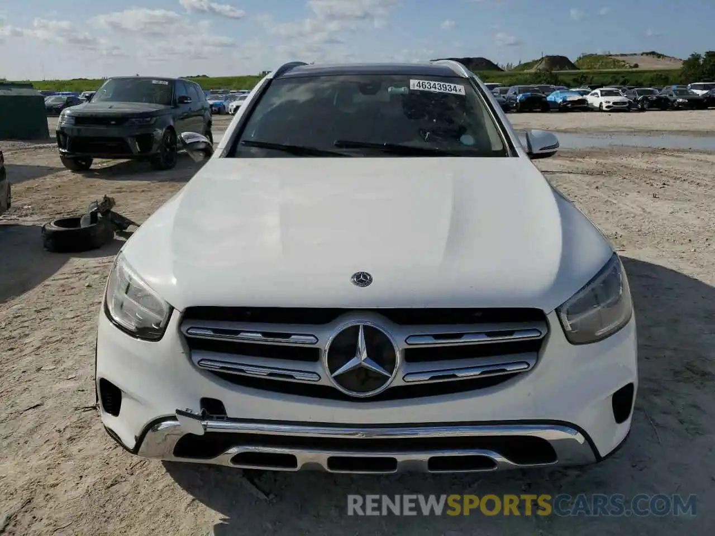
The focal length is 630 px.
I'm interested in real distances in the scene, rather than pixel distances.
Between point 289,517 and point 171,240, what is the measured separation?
1.09 meters

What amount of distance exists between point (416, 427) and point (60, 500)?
142 centimetres

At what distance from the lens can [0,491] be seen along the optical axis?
2.43 metres

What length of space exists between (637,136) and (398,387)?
747 inches

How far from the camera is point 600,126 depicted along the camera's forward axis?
23.1m

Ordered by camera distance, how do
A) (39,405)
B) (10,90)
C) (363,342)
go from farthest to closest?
(10,90) → (39,405) → (363,342)

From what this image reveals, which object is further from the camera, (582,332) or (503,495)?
(503,495)

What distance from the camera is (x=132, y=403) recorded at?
212 cm

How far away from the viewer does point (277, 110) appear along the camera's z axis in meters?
3.62

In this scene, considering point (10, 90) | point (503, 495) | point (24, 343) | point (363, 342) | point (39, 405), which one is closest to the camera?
point (363, 342)

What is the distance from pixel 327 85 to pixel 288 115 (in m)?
0.36

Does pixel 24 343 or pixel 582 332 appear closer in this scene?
pixel 582 332

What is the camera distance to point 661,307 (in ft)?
13.9

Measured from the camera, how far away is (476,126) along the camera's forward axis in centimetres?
349

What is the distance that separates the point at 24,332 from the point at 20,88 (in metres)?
19.2

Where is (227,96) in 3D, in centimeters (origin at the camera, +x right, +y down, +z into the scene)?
(-816, -1076, 3969)

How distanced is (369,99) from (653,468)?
7.79 feet

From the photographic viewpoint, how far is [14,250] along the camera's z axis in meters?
6.02

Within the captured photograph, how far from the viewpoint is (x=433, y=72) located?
394 cm

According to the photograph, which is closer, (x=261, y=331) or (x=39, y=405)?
(x=261, y=331)

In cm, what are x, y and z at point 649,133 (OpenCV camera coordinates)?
(912, -419, 1970)

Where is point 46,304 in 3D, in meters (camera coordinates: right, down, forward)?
(-2.22, 0.26, 4.51)

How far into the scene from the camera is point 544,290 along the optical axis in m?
1.99
